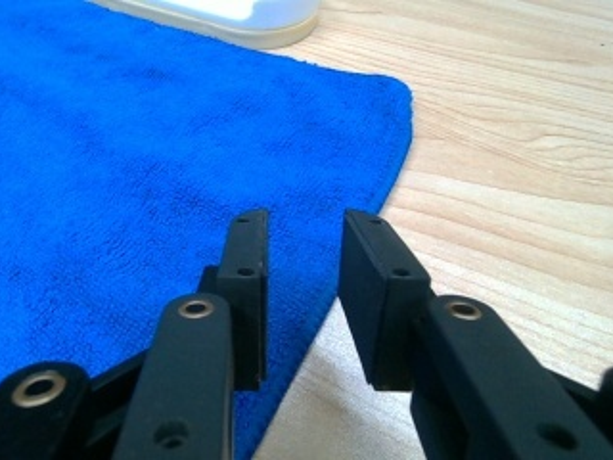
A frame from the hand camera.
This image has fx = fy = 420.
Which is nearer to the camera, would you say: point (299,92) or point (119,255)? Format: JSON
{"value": "point (119,255)"}
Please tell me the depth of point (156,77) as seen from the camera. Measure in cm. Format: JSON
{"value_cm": 19.8}
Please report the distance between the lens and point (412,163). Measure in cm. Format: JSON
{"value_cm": 17.7}
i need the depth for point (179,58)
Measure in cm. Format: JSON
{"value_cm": 20.8}
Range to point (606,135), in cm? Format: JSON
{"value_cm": 19.5}
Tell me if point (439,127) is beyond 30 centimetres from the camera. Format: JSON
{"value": false}
